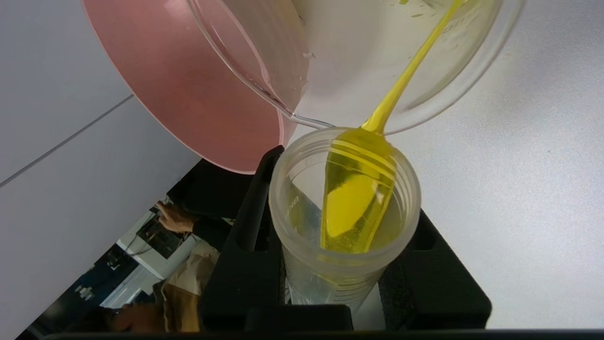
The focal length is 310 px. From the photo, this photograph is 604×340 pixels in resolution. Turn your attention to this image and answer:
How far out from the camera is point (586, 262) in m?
0.205

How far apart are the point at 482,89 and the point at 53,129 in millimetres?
366

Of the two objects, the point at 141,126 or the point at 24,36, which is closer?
the point at 24,36

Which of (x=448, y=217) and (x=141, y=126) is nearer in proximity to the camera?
(x=448, y=217)

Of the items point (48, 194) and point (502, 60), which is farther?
point (48, 194)

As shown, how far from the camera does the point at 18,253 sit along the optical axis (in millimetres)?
360

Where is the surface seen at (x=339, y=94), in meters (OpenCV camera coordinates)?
(0.030, -0.055, 0.230)

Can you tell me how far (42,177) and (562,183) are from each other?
17.76 inches

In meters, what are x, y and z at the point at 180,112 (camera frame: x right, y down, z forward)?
(-0.095, -0.044, 0.244)

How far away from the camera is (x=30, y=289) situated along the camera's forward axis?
0.428 meters

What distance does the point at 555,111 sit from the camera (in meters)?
0.153

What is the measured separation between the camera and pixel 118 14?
196 mm

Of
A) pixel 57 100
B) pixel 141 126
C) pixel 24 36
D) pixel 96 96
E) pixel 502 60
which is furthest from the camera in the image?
pixel 141 126

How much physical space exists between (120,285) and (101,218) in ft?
7.312

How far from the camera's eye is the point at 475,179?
0.208 metres

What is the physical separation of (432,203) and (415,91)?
105 millimetres

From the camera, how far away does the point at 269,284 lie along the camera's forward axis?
7.0 cm

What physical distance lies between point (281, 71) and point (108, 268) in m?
2.763

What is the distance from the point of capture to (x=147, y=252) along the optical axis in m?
2.171

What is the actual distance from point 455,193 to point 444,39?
0.390ft

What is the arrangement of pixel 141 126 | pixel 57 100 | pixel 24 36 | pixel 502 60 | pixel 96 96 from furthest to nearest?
pixel 141 126 > pixel 96 96 > pixel 57 100 > pixel 24 36 > pixel 502 60

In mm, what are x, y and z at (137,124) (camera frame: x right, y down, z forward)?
(-220, -59, 412)

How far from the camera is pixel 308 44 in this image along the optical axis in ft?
0.700
